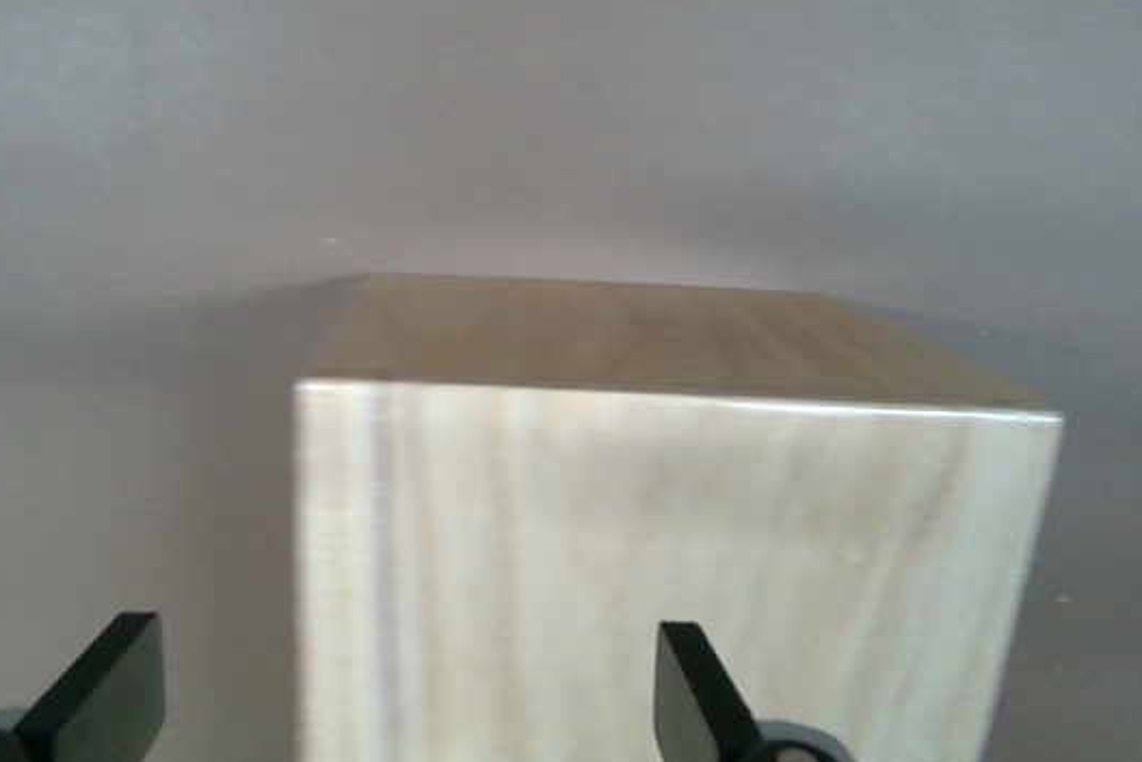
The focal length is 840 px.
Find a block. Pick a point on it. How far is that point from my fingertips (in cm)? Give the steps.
Where the fingertips would meet: at (410, 668), depth ~ 16.4 cm
Block: at (550, 466), depth ~ 28.8 cm
Forward = object depth - fingertip depth = 28.8 - 16.4 = 12.4 cm
Right of the fingertips ~ 4.0 cm
Down from the fingertips ~ -2.3 cm
Total distance = sqrt(forward**2 + right**2 + down**2) = sqrt(12.4**2 + 4.0**2 + (-2.3)**2) = 13.2 cm
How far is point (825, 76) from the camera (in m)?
0.453
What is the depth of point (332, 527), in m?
0.294
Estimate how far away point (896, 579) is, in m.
0.298
